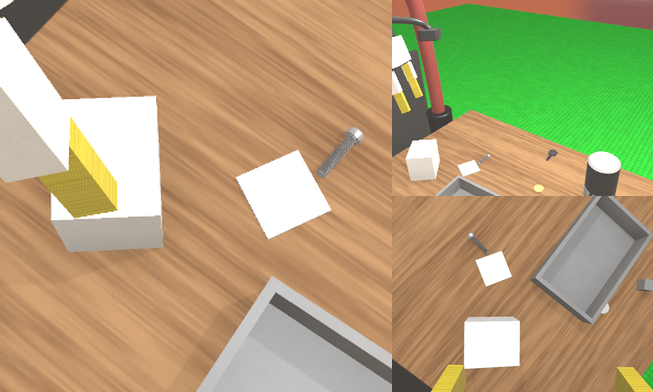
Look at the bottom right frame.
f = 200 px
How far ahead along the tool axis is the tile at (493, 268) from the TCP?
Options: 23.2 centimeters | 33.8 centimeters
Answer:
23.2 centimeters
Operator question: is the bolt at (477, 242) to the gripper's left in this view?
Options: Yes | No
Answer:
Yes
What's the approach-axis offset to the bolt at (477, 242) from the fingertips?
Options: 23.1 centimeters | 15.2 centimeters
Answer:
23.1 centimeters
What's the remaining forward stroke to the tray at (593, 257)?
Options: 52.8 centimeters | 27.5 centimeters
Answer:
27.5 centimeters
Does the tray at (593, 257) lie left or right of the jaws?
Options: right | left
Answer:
right
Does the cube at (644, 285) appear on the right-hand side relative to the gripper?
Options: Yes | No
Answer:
Yes
